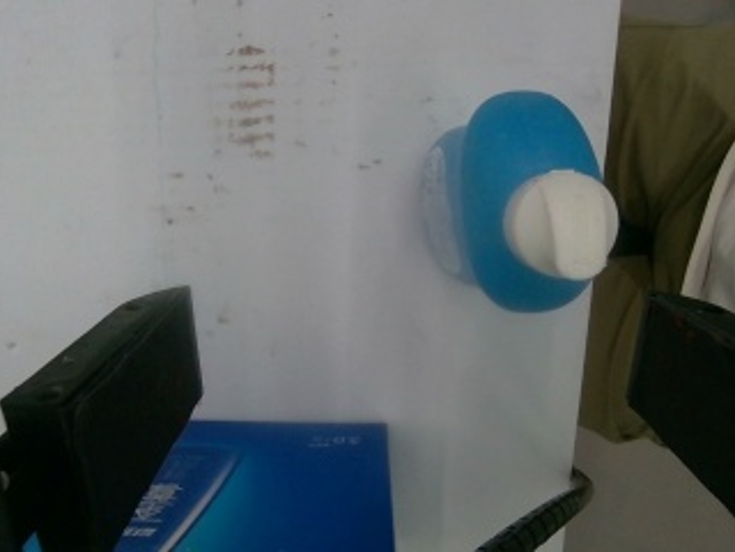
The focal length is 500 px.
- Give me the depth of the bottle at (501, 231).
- ~17.0 cm
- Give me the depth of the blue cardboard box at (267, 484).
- ~28.5 cm
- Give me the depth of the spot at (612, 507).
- ~105.7 cm
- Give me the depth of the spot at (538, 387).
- ~36.3 cm
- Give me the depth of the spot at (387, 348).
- ~35.6 cm
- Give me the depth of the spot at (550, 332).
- ~35.7 cm
